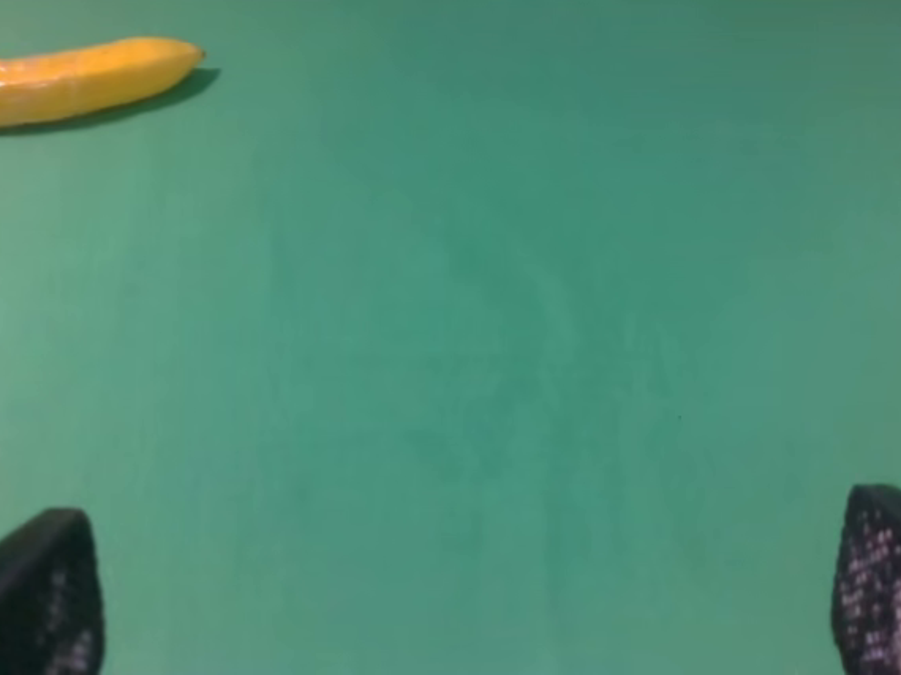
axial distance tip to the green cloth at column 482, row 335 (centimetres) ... 30.7
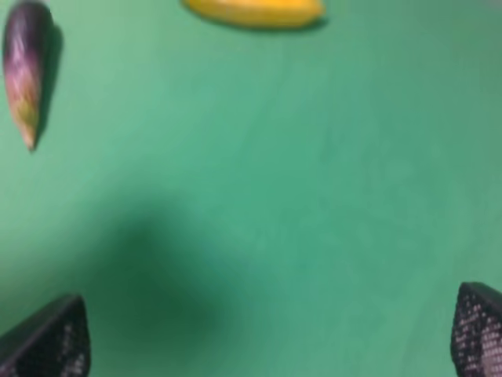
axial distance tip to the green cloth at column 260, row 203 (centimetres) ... 29.1
